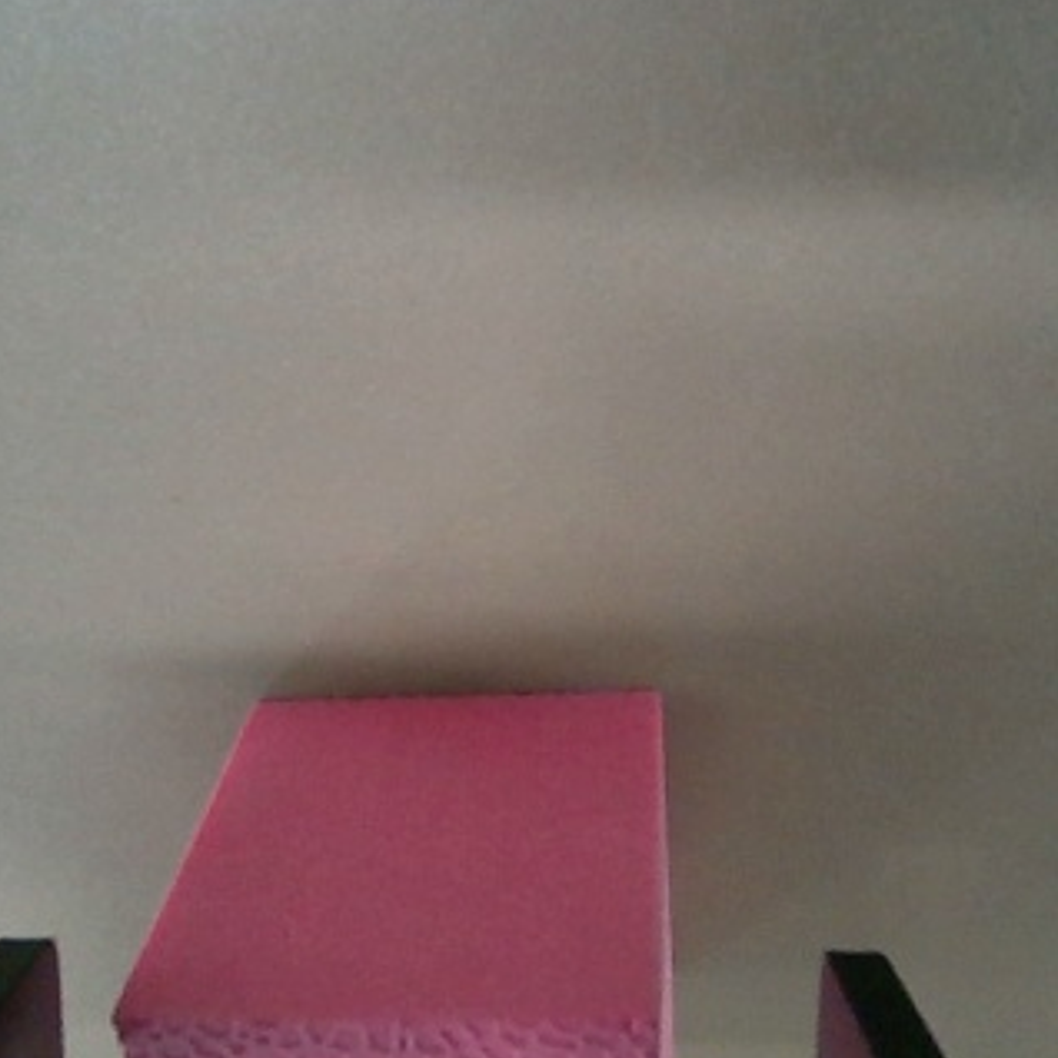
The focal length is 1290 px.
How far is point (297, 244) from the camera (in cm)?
15.5
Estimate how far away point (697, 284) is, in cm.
15.4
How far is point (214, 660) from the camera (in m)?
0.185
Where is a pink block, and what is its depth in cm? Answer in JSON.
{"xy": [390, 1019], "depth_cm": 13.0}
